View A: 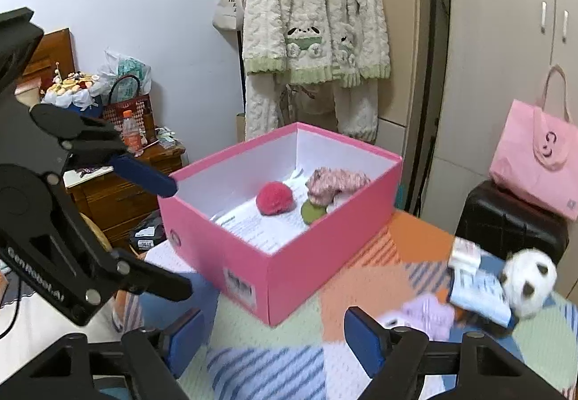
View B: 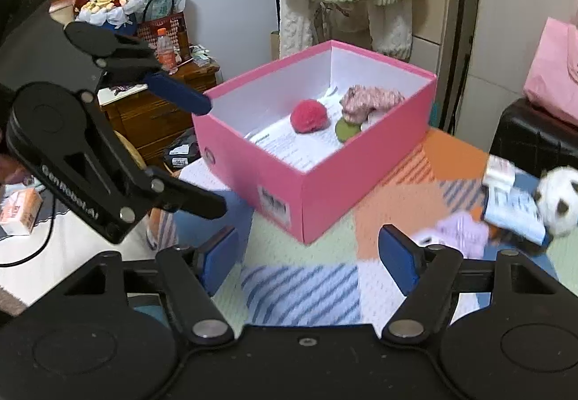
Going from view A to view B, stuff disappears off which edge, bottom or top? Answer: top
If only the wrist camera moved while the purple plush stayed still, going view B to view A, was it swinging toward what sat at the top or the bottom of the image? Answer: the top
